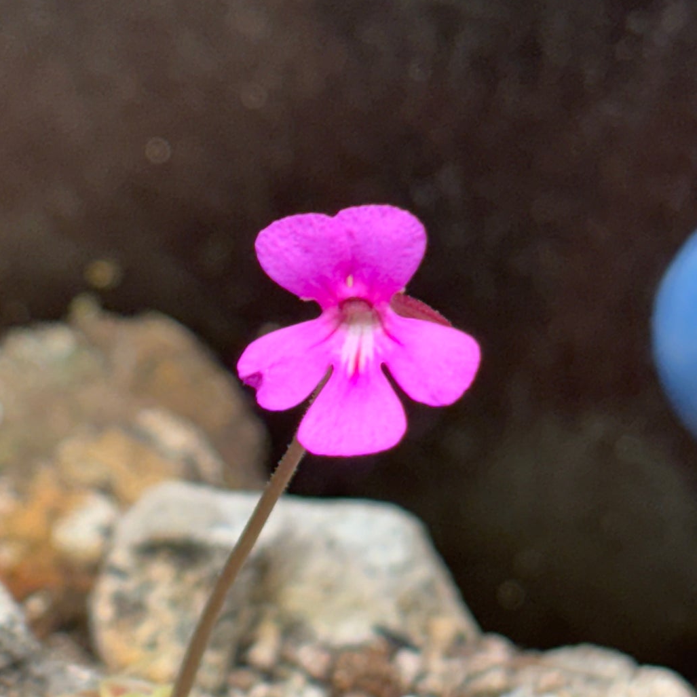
Can you tell me which is farther away, the pink flower at 355,329 or the gray rock at 286,570? Tell me briefly. -> I'd go with the gray rock.
Would you mind estimating how wide the pink flower at 355,329 is? Tell me briefly. -> About 1.8 centimeters across.
I'd like the real length of the gray rock at 286,570, please. Tell me briefly. -> It measures roughly 3.7 centimeters.
